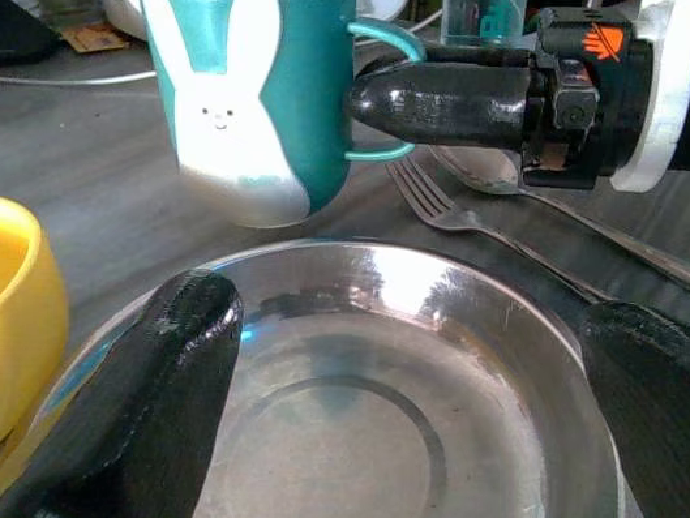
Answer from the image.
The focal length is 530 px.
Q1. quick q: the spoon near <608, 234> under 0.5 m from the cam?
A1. Yes.

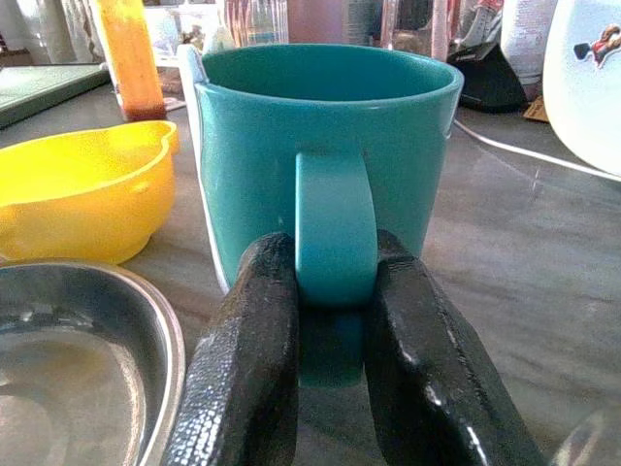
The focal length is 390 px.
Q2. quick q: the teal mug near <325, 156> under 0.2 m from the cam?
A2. Yes.

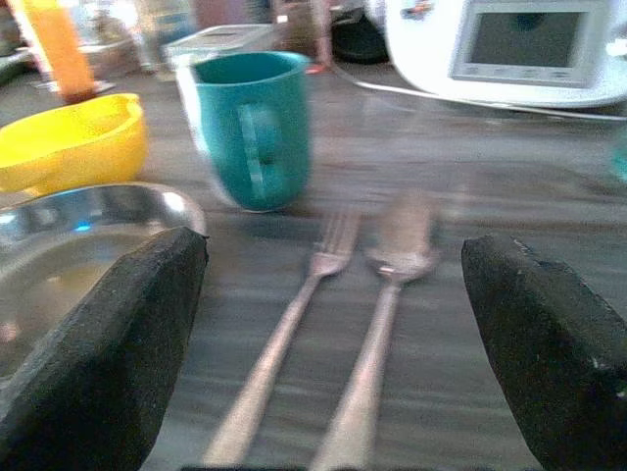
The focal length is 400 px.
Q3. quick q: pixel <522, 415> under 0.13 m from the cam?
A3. Yes.

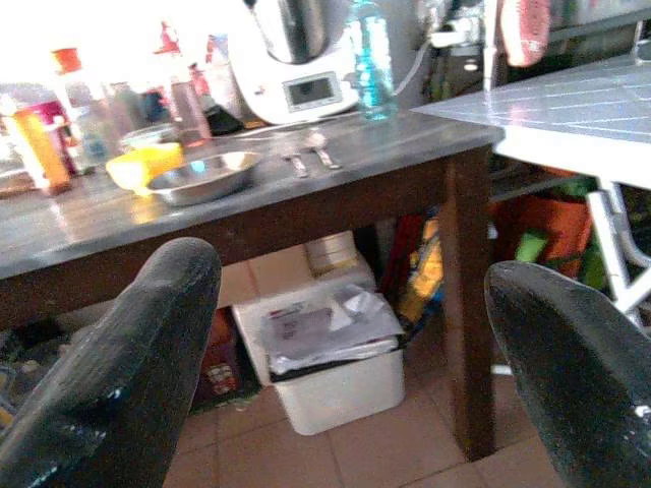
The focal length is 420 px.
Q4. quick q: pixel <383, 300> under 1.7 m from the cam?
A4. Yes.

